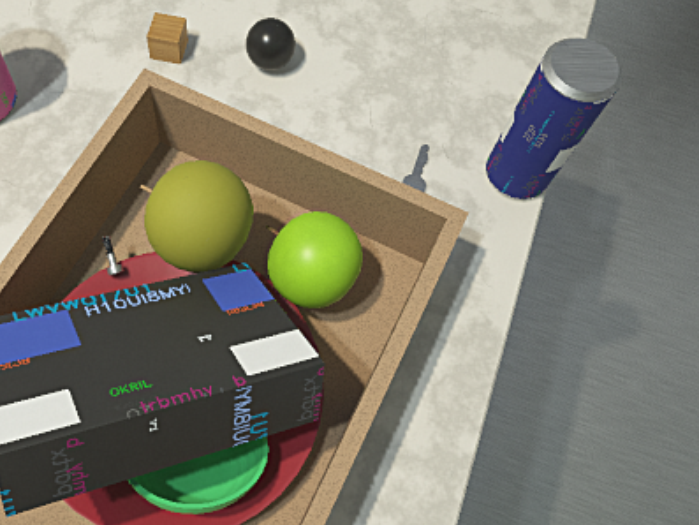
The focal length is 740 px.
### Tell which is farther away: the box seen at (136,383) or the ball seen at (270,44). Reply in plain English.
It would be the ball.

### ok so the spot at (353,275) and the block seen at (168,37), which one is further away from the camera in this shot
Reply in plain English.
The farther one is the block seen at (168,37).

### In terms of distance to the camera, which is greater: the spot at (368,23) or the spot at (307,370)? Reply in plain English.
I'd go with the spot at (368,23).

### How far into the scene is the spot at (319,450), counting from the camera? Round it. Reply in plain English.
I'd say 51 cm.

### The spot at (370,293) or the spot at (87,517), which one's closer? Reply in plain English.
The nearer one is the spot at (87,517).

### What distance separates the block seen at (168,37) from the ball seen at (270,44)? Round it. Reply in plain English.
About 9 cm.

